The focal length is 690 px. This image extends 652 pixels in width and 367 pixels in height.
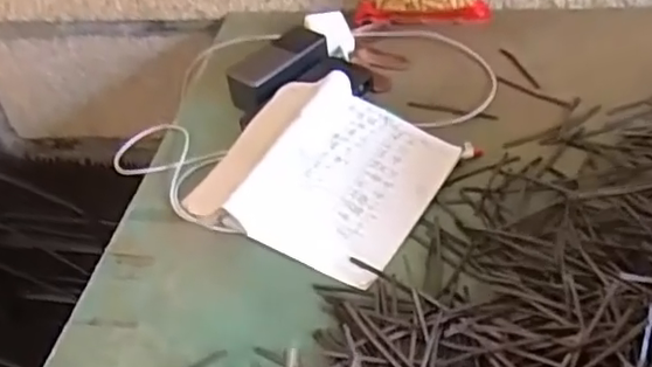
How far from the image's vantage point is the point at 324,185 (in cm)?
69.1

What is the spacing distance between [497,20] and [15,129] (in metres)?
0.90

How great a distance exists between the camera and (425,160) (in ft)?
2.31

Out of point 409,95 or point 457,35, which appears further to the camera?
point 457,35

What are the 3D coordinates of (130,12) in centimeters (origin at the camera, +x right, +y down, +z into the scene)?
(-31.2, -27.3, 110.7)

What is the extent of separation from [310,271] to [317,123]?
17.8cm

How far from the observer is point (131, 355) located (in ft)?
1.89

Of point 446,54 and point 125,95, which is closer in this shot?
point 446,54

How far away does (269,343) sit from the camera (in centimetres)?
57.6

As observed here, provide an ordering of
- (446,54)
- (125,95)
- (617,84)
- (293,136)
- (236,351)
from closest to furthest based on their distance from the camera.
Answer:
(236,351) < (293,136) < (617,84) < (446,54) < (125,95)

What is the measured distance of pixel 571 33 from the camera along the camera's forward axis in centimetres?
89.4

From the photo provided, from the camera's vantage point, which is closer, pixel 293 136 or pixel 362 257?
pixel 362 257

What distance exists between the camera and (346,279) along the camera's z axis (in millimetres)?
620

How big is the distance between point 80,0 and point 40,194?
33.0 cm

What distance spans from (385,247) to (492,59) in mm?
351

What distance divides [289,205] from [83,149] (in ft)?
2.63

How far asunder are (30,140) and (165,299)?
846 mm

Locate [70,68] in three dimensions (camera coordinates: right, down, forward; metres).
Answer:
(-0.450, -0.203, 1.221)

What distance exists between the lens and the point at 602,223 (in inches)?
24.46

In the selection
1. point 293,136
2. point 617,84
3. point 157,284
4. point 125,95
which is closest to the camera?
point 157,284

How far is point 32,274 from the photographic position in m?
1.26

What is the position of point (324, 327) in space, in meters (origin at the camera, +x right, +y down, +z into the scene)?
(-0.001, 0.121, 0.579)

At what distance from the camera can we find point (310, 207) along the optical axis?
0.68 metres
